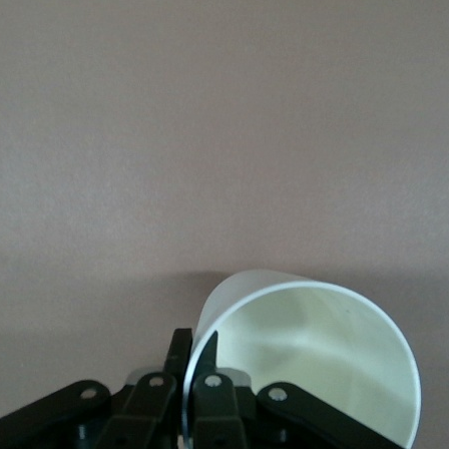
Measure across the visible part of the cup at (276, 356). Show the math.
Physical size ≈ 8.1 cm
Edge pixels: (191, 354), (415, 361)
Size in pixels = √((415 - 191)² + (361 - 354)²) = 224 px
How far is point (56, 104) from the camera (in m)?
0.232
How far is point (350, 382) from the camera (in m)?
0.173
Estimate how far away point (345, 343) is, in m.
0.185
